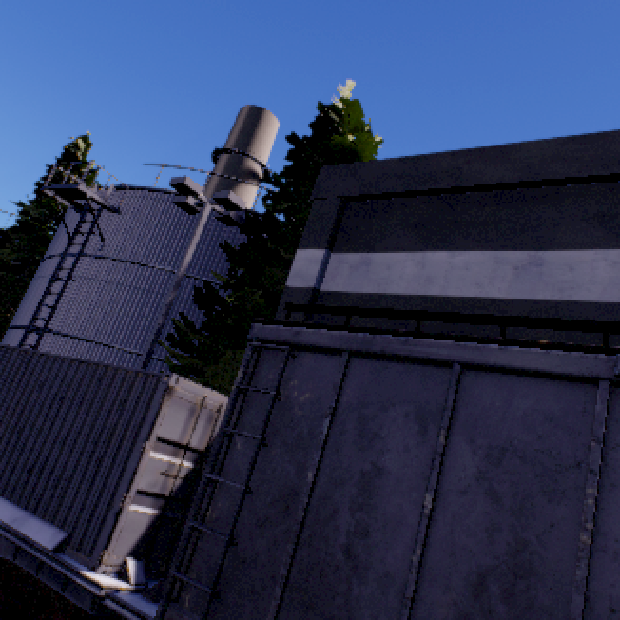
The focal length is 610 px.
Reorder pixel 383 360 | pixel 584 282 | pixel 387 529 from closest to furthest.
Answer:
pixel 387 529, pixel 383 360, pixel 584 282

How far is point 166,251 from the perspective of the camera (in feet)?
73.6

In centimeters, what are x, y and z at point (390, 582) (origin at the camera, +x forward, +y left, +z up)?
(546, -71, -233)

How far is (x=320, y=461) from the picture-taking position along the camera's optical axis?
6374 mm

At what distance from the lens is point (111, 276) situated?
22644 mm

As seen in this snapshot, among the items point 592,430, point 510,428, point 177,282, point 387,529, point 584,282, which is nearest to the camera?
point 592,430

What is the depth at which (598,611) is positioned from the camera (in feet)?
14.6

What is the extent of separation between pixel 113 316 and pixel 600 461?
19.5 m

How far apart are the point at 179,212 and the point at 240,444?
672 inches

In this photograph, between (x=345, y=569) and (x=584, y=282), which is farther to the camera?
(x=584, y=282)

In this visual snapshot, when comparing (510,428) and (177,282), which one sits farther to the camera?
(177,282)

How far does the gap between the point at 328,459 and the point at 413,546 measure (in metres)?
1.26

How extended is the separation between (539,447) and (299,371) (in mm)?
2831

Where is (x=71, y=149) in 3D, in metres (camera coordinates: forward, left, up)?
(33.48, 13.04, 8.98)

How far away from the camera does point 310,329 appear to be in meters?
7.08

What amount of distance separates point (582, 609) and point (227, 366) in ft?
45.9

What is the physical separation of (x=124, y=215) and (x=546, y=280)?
1721 cm

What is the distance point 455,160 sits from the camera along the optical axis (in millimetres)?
13211

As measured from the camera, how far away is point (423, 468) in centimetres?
567

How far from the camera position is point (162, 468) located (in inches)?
352

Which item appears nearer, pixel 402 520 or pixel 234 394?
pixel 402 520

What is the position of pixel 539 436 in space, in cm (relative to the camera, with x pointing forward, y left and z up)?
(514, -194, -104)

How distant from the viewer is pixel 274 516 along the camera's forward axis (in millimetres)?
6474
